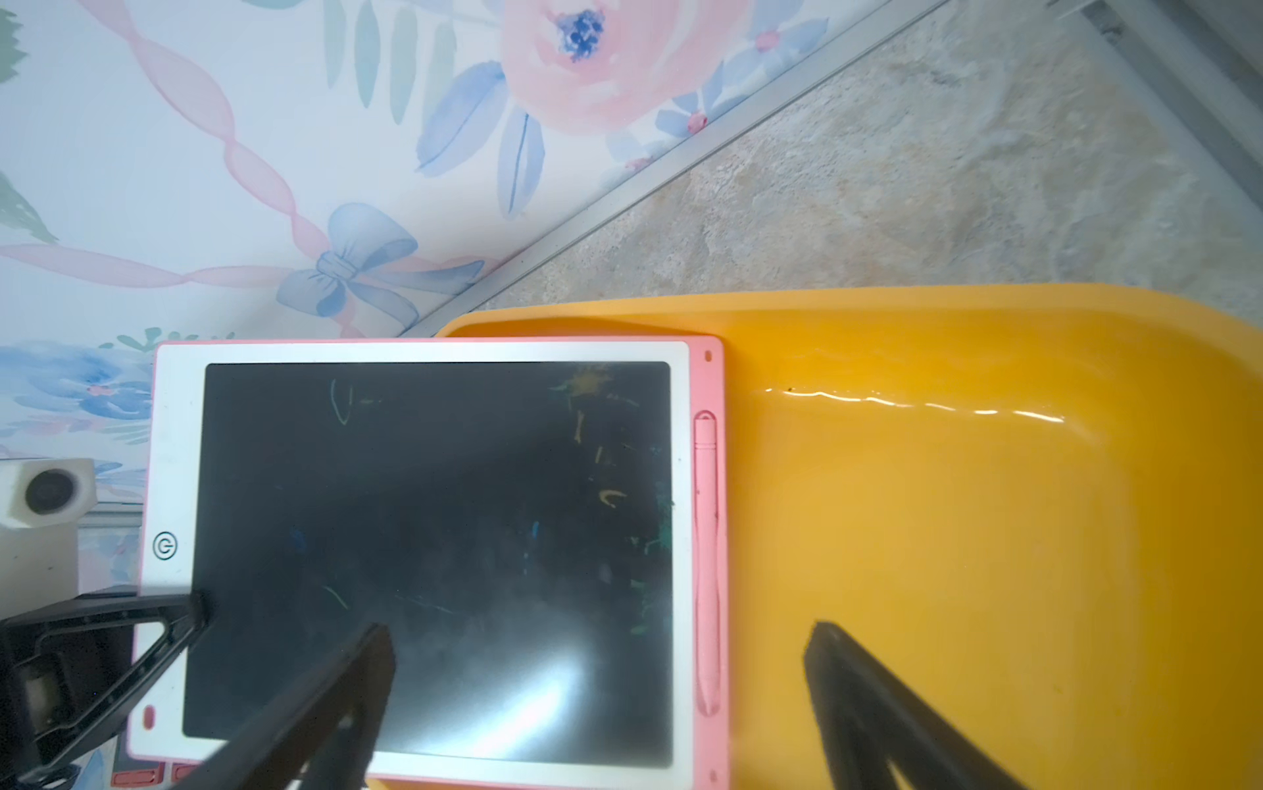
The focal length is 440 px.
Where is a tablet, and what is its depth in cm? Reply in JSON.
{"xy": [475, 495], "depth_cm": 19.5}
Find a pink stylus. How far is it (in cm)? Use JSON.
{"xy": [704, 423], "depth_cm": 18.9}
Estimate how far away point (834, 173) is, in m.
0.247
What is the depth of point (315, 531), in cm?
19.8
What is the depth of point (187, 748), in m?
0.195
